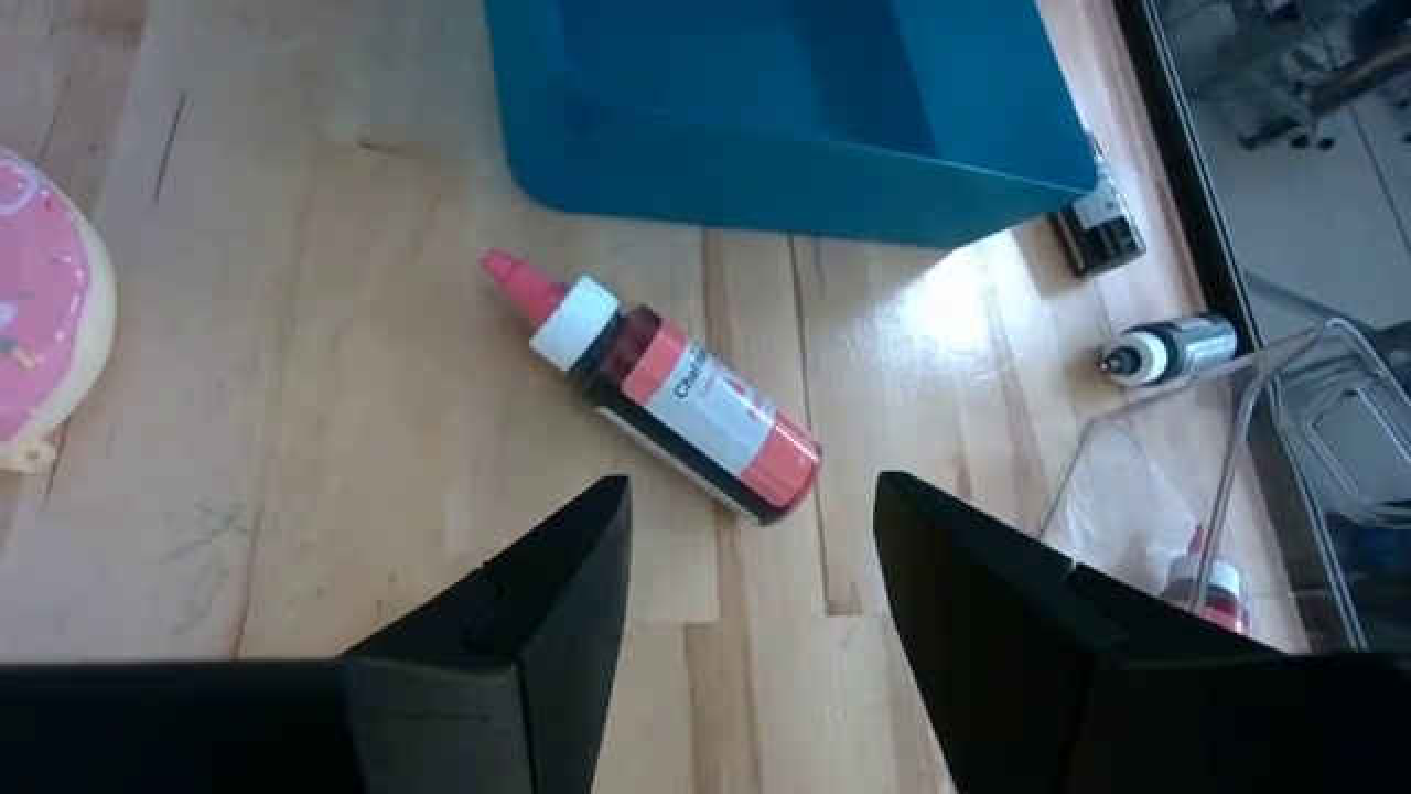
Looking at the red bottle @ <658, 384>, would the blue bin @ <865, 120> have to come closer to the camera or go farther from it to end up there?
closer

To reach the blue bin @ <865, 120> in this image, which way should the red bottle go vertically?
up

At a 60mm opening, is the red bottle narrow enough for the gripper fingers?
yep

